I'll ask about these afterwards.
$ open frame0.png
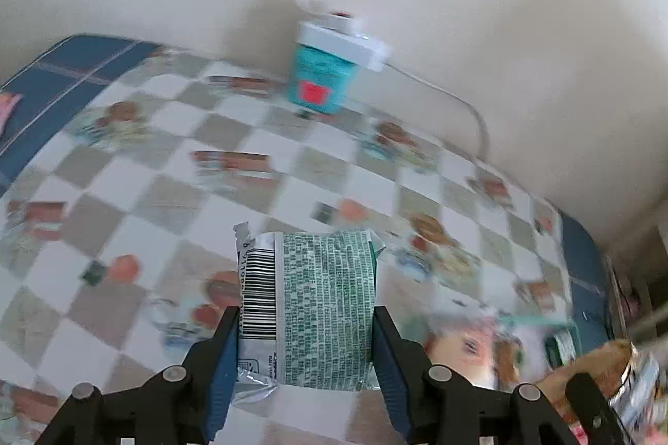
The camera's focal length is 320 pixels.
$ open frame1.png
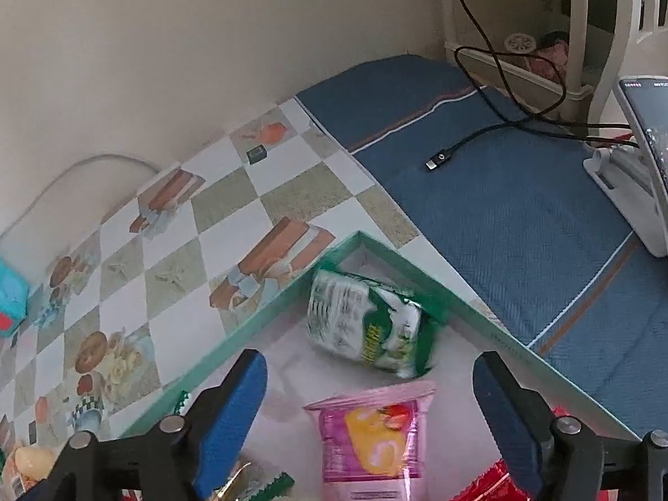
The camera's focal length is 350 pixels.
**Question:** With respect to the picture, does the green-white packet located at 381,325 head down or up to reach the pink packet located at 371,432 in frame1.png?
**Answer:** down

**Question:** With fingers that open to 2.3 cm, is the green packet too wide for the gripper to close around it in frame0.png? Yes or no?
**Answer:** Yes.

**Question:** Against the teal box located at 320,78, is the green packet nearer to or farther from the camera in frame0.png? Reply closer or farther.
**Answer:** closer

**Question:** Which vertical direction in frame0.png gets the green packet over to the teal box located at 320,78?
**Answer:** up

